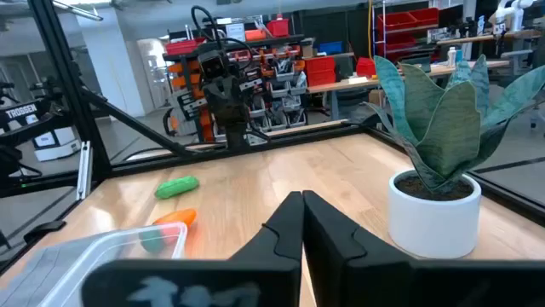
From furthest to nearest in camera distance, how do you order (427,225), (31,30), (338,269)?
1. (31,30)
2. (427,225)
3. (338,269)

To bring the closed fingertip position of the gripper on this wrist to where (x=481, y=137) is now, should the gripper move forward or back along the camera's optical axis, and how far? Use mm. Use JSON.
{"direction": "forward", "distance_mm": 143}

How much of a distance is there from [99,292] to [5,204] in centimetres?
358.7

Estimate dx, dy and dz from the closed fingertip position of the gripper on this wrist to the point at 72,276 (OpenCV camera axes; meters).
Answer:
(-0.175, 0.081, 0.114)

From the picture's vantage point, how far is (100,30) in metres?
4.404

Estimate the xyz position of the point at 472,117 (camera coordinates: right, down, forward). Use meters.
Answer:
(0.156, -0.030, 0.216)

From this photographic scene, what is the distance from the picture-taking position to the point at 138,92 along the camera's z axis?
4.749 metres

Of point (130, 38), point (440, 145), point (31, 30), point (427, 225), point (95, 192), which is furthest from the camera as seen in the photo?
point (130, 38)

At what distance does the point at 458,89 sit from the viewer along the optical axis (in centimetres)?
19.1

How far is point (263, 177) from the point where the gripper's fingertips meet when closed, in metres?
0.459

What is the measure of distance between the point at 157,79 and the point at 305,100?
351.5 cm

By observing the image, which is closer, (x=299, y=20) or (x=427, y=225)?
(x=427, y=225)

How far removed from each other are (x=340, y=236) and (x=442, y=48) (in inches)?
170.92

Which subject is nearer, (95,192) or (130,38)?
(95,192)

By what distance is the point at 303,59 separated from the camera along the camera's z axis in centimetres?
230.7

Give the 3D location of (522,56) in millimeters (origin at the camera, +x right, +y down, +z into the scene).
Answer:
(2667, -1058, 2945)

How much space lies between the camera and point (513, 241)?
0.311 meters

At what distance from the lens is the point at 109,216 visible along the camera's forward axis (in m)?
0.485

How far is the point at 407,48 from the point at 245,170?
3890 mm

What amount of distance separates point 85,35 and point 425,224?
18.216 feet

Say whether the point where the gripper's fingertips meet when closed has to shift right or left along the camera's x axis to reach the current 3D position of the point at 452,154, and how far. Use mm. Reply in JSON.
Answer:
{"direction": "right", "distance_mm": 159}

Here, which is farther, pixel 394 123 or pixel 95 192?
pixel 95 192

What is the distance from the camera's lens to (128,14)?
14.569ft

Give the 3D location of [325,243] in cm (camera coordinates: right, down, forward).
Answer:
(1.3, 2.3, 7.1)

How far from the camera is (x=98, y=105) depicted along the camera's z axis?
24.59 inches

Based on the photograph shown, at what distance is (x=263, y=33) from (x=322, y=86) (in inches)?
25.33

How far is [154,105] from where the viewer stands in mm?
4936
